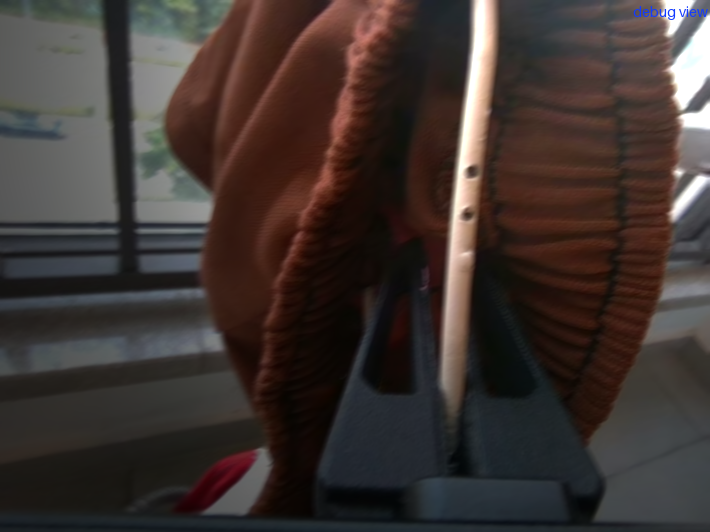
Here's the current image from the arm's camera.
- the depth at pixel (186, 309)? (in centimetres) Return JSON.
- {"answer_cm": 62.6}
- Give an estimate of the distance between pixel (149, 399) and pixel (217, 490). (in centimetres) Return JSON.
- {"answer_cm": 29.4}
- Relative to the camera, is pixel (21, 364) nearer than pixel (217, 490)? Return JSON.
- {"answer": false}
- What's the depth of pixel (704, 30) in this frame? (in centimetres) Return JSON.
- {"answer_cm": 61.3}
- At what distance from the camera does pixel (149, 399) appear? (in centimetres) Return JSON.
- {"answer_cm": 63.2}
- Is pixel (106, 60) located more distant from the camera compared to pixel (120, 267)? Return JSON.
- {"answer": false}
